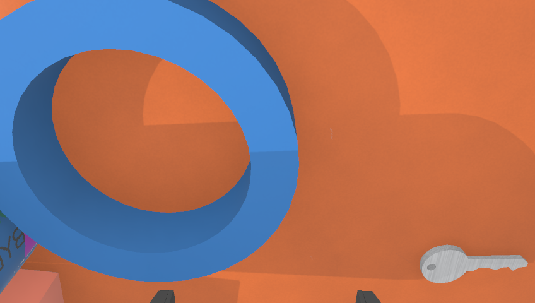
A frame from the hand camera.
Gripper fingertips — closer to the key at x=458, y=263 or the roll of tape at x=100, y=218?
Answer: roll of tape
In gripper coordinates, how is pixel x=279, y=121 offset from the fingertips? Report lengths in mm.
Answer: 4 to the right / 66 up / 6 forward
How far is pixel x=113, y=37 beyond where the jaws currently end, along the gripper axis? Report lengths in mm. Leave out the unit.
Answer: 5
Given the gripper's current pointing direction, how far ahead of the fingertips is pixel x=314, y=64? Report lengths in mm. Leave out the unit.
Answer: 30
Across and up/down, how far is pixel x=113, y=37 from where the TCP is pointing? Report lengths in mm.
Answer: 41 to the left / 91 up
